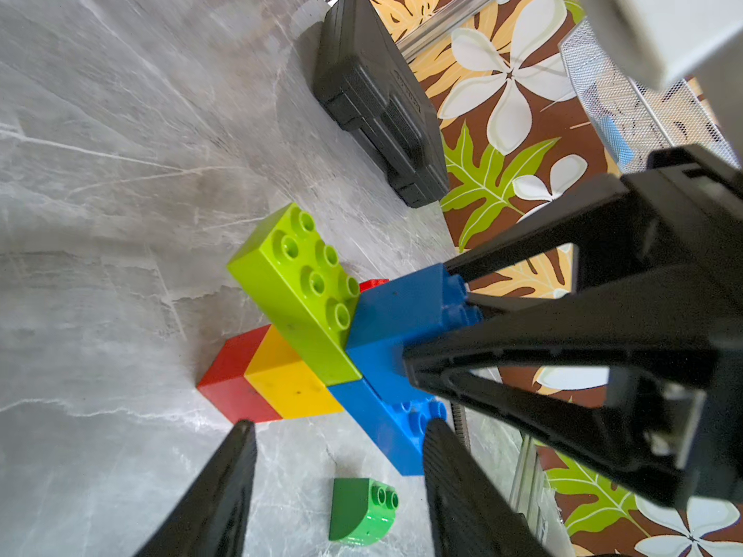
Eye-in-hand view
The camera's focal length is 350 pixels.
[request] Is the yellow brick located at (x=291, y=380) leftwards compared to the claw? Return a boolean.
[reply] True
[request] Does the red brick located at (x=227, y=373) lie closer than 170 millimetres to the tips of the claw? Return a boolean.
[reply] True
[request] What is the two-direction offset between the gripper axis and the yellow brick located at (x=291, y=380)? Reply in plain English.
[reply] To center the yellow brick located at (x=291, y=380) on the tool axis, the gripper moves 21 millimetres left and 31 millimetres down.
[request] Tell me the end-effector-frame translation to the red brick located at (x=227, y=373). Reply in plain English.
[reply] Measured from the fingertips in the tool frame, the red brick located at (x=227, y=373) lies 55 millimetres left, 44 millimetres down and 65 millimetres forward.
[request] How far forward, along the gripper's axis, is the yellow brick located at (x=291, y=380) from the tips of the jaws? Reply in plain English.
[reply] Along the gripper's pointing direction, the yellow brick located at (x=291, y=380) lies ahead of the fingertips by 48 millimetres.
